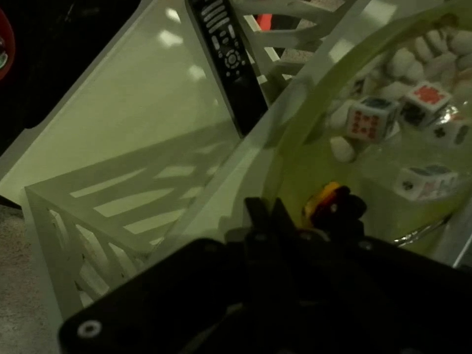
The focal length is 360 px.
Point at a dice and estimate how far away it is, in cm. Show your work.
Location: (372, 112)
Edge pixels: (348, 114), (393, 123)
Size in pixels = √((393 − 348)² + (123 − 114)²) = 46 px
Actual size ≈ 2.2 cm
Depth = focal length × actual size / size in pixels = 360 × 2.2 / 46 = 17.2 cm
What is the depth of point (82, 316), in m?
0.09
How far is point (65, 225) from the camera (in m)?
0.46
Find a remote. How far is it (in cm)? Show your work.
Location: (224, 22)
Edge pixels: (214, 68), (247, 55)
Size in pixels = √((247 − 214)² + (68 − 55)²) = 35 px
Actual size ≈ 5.2 cm
Depth = focal length × actual size / size in pixels = 360 × 5.2 / 35 = 53.5 cm
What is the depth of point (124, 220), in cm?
56.7
